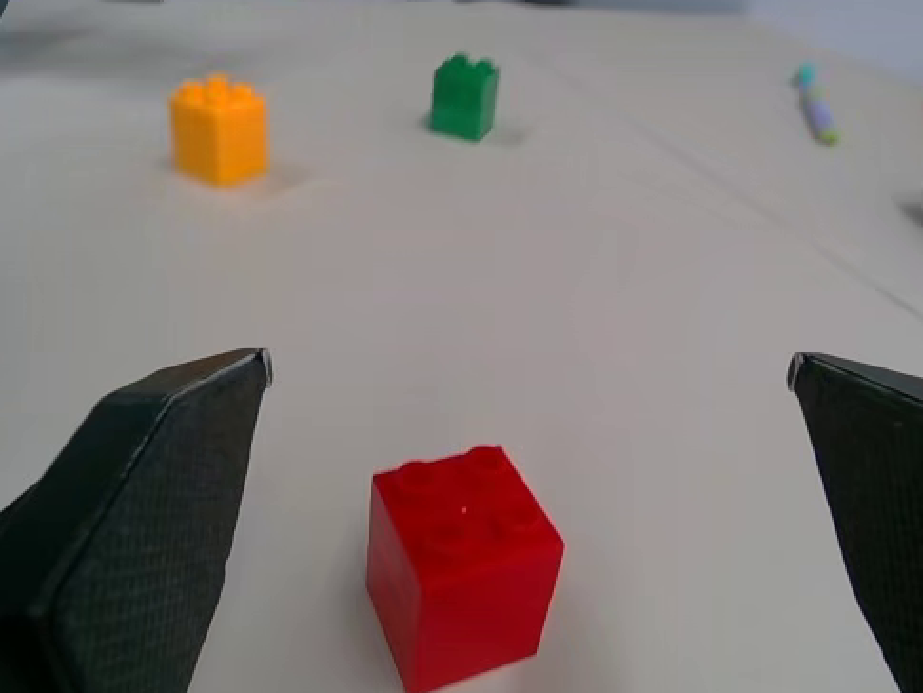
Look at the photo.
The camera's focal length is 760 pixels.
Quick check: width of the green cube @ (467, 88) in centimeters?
About 3.5 centimetres.
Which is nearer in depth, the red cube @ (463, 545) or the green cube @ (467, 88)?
The red cube.
